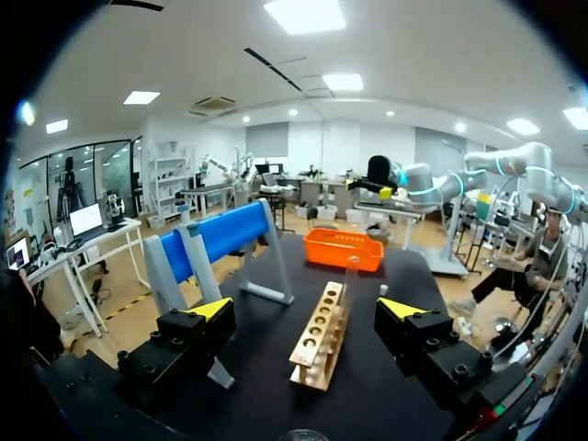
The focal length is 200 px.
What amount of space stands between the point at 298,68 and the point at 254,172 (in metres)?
1.943

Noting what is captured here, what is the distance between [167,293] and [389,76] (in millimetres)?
3327

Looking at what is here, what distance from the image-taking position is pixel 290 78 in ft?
8.084

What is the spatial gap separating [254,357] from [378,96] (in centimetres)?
413.4

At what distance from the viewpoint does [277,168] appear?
572.1 cm

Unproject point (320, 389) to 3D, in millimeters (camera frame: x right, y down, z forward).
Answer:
(29, 271, 250)

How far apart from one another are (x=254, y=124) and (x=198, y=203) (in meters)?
3.012

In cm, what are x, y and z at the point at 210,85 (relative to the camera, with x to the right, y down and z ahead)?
(-156.7, -244.1, 235.3)

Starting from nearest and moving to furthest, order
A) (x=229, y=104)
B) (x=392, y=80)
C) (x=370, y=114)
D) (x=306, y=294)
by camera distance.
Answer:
(x=306, y=294), (x=392, y=80), (x=229, y=104), (x=370, y=114)

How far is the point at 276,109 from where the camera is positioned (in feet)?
13.127

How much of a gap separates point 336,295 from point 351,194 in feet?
12.220

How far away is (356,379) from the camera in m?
0.274

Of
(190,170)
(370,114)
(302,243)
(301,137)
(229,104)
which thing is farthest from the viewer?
(301,137)

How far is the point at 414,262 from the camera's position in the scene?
724mm

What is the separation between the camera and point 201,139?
441.5cm

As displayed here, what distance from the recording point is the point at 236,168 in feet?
10.218

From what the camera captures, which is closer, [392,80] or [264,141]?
[392,80]

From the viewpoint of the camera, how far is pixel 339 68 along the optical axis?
6.715ft

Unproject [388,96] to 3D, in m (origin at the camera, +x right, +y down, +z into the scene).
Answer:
(1.629, -2.562, 2.854)

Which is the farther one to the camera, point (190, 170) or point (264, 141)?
point (264, 141)

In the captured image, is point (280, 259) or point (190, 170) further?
point (190, 170)

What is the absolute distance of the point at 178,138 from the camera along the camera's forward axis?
147.08 inches

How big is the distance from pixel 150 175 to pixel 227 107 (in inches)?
95.35
